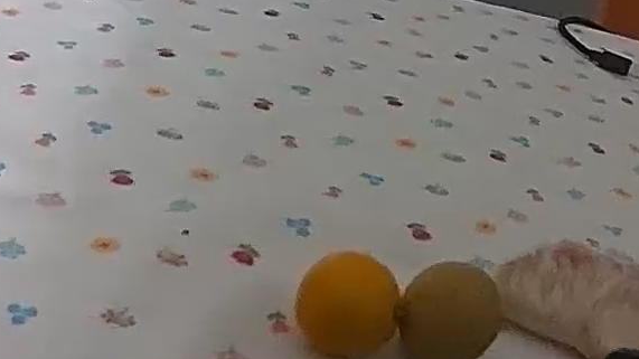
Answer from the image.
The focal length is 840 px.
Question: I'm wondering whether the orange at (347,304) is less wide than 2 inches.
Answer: yes

